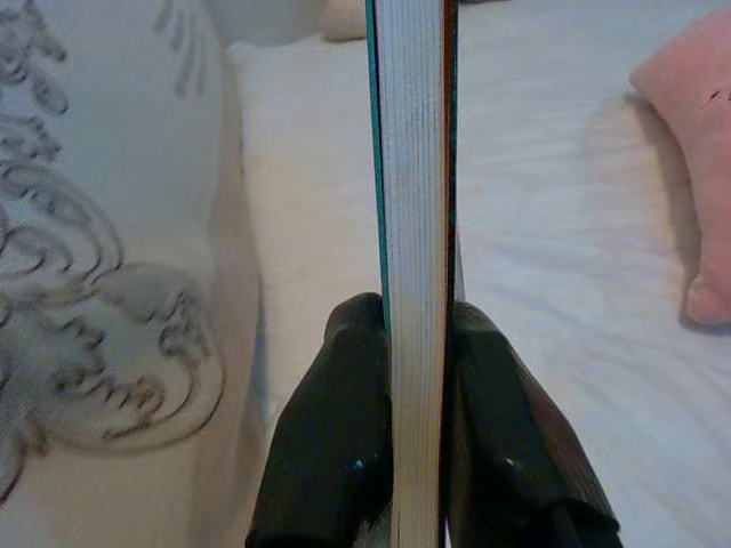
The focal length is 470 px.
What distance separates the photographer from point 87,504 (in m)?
0.142

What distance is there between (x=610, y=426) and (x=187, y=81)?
0.495 meters

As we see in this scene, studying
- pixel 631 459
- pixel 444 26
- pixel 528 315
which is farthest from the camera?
pixel 528 315

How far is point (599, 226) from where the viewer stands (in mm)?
395

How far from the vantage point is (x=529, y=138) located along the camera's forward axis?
523 mm

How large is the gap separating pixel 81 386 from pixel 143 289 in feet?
0.210

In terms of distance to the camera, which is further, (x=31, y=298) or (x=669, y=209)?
(x=669, y=209)

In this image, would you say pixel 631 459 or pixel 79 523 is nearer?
pixel 79 523

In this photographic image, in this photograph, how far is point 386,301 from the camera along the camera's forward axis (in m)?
0.072

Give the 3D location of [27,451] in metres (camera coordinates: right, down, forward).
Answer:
(-0.097, 0.051, 0.135)

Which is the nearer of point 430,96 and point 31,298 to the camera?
point 430,96

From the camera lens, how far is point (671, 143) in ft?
1.557

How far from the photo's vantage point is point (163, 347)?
0.659 ft

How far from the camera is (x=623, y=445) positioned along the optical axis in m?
0.249

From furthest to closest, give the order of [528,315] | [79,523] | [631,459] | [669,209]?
[669,209] > [528,315] > [631,459] > [79,523]

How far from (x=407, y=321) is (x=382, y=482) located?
2.3 centimetres

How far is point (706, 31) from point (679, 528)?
43.2cm

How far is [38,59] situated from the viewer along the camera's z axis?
26.7 cm

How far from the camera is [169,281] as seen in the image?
0.772 ft

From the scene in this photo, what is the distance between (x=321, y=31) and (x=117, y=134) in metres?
0.810

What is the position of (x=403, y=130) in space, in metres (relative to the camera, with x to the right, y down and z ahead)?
(0.005, -0.021, 0.069)

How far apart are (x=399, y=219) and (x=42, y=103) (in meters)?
0.264

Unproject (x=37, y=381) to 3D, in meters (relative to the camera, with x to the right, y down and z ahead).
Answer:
(-0.102, 0.033, 0.145)
